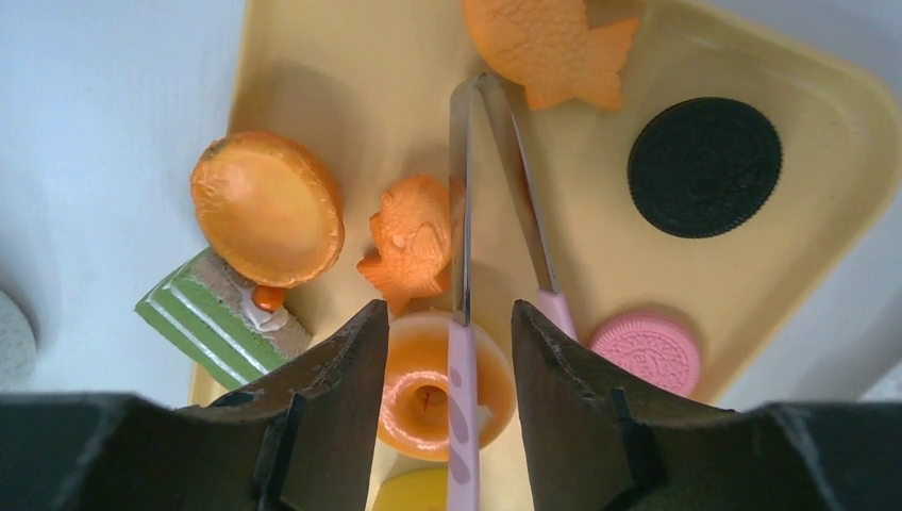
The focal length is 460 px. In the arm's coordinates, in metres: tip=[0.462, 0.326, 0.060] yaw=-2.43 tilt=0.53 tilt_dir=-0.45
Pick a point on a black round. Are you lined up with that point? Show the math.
Black round: at (705, 157)
Spot straight below the gripper: (463, 279)
Offset right in the picture ≈ 0.077 m
Offset up in the picture ≈ 0.045 m
Picture right, in the arm's axes = (cos(yaw), sin(yaw)) = (cos(-2.43), sin(-2.43)) = (-0.757, -0.653)
Picture up, in the arm's axes = (-sin(yaw), cos(yaw)) = (0.653, -0.757)
Move = offset right × picture right + offset up × picture up = 0.077 × (-0.757, -0.653) + 0.045 × (0.653, -0.757) = (-0.029, -0.084) m
New position = tip + move = (0.462, 0.326) + (-0.029, -0.084) = (0.433, 0.242) m
Length of the move = √((-0.029)² + (-0.084)²) = 0.089 m
Lined up (within 0.02 m)? 0.089 ≥ 0.02, so no
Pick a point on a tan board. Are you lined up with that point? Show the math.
Tan board: at (355, 66)
Spot straight below the gripper: (463, 279)
Offset right in the picture ≈ -0.047 m
Offset up in the picture ≈ 0.072 m
Picture right, in the arm's axes = (cos(yaw), sin(yaw)) = (cos(-2.43), sin(-2.43)) = (-0.757, -0.653)
Picture up, in the arm's axes = (-sin(yaw), cos(yaw)) = (0.653, -0.757)
Move = offset right × picture right + offset up × picture up = -0.047 × (-0.757, -0.653) + 0.072 × (0.653, -0.757) = (0.083, -0.024) m
New position = tip + move = (0.462, 0.326) + (0.083, -0.024) = (0.545, 0.302) m
Length of the move = √(0.083² + (-0.024)²) = 0.086 m
Lined up (within 0.02 m)? 0.086 ≥ 0.02, so no
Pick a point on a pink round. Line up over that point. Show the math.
Pink round: at (644, 341)
Spot straight below the gripper: (463, 279)
Offset right in the picture ≈ 0.070 m
Offset up in the picture ≈ -0.029 m
Picture right, in the arm's axes = (cos(yaw), sin(yaw)) = (cos(-2.43), sin(-2.43)) = (-0.757, -0.653)
Picture up, in the arm's axes = (-sin(yaw), cos(yaw)) = (0.653, -0.757)
Move = offset right × picture right + offset up × picture up = 0.070 × (-0.757, -0.653) + (-0.029) × (0.653, -0.757) = (-0.072, -0.024) m
New position = tip + move = (0.462, 0.326) + (-0.072, -0.024) = (0.390, 0.302) m
Length of the move = √((-0.072)² + (-0.024)²) = 0.076 m
Lined up to begin with (within 0.02 m)? 0.076 ≥ 0.02, so no
